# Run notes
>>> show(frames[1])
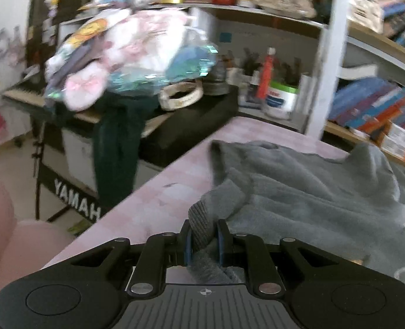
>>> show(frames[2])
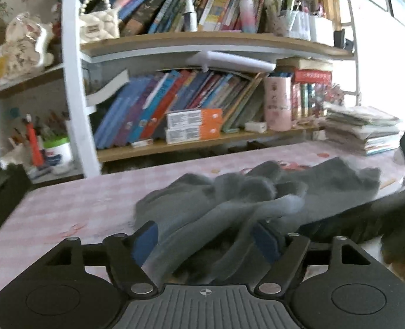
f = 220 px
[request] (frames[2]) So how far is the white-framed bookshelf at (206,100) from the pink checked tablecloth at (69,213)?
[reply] That's roughly 46.4 cm.
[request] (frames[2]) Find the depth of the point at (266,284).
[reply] Close to 5.9 cm.
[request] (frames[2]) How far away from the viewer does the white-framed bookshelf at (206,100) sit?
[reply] Around 61.6 cm.
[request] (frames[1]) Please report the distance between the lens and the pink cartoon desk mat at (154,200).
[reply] Estimated at 22.9 cm.
